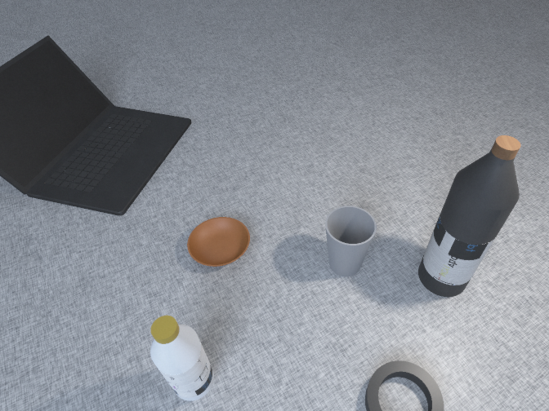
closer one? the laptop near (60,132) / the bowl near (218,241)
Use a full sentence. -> Between the laptop near (60,132) and the bowl near (218,241), the one closer to the camera is the bowl.
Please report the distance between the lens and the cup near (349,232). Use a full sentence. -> The photo places the cup near (349,232) at a depth of 718 mm.
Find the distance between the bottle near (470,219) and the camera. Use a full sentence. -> Relative to the camera, the bottle near (470,219) sits at a depth of 531 mm.
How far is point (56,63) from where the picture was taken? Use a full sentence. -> Looking through the camera, point (56,63) is about 991 mm away.
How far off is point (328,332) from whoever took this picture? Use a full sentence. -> Point (328,332) is at a depth of 648 mm.
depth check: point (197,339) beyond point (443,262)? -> No.
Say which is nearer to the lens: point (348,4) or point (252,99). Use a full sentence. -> Of point (252,99) and point (348,4), the one nearer the lens is point (252,99).
